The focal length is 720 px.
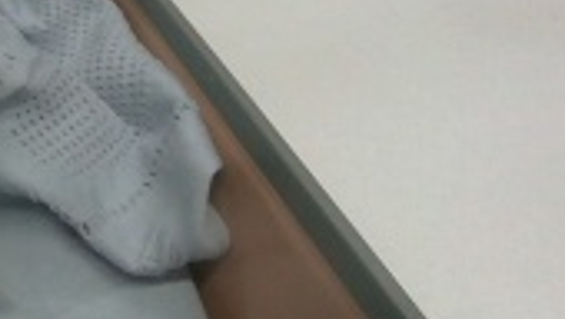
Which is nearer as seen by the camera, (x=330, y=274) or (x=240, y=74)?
(x=330, y=274)

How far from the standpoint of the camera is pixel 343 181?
32.2 cm

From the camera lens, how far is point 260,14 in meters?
0.409

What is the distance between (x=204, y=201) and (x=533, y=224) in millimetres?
175

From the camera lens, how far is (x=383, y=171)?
332mm

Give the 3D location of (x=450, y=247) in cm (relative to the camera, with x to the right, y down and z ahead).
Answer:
(6.5, 3.4, 30.4)

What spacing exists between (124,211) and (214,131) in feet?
0.118

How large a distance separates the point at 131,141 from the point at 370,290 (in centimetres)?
9.8

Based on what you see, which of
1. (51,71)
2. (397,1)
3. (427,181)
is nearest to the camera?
(51,71)

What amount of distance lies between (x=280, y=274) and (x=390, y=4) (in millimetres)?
283

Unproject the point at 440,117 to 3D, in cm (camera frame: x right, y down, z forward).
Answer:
(7.6, -2.1, 36.8)

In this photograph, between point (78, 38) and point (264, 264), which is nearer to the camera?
point (264, 264)

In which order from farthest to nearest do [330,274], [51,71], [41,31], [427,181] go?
[427,181], [41,31], [51,71], [330,274]

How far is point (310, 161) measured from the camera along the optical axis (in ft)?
1.073

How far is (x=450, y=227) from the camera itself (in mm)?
313

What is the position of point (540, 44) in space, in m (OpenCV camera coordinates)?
(0.147, -0.067, 0.439)

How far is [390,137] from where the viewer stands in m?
0.349

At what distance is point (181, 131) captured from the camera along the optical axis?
0.698 feet

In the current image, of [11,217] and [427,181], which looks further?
[427,181]

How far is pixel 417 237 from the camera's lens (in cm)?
30.5

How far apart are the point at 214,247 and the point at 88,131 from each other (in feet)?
0.169

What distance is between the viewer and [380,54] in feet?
1.316

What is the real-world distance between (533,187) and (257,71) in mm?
138
